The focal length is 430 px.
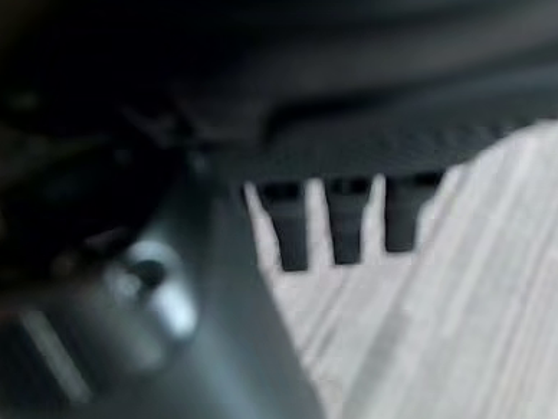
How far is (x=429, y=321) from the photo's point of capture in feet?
1.721

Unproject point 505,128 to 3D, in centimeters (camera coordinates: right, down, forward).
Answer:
(3.3, -1.2, 5.9)

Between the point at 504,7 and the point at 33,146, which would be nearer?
the point at 504,7

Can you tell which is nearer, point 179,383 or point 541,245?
point 179,383

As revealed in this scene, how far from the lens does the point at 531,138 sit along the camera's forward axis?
2.047 feet

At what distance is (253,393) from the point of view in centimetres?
7.1

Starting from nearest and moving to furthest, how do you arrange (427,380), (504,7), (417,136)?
(504,7) → (417,136) → (427,380)

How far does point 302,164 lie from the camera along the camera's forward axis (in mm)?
69

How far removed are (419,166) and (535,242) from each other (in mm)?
595

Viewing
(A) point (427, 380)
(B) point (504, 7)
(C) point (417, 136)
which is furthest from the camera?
(A) point (427, 380)

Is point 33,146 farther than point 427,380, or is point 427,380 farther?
point 427,380

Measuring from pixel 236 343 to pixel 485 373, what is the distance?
53.6 centimetres

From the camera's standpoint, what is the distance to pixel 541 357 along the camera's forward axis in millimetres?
508

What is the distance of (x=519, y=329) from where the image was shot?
52.0cm

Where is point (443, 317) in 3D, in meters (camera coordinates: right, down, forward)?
(0.209, 0.137, 0.525)

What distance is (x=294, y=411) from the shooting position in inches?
3.18

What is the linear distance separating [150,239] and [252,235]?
0.101 feet

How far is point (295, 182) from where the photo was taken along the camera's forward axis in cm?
8.2

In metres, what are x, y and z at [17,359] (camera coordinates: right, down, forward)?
(-0.029, 0.017, 0.054)

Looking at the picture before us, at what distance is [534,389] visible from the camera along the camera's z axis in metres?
0.494

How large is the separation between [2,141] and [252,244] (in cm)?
4.1

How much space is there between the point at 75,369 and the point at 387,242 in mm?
116

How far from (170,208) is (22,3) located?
27 millimetres
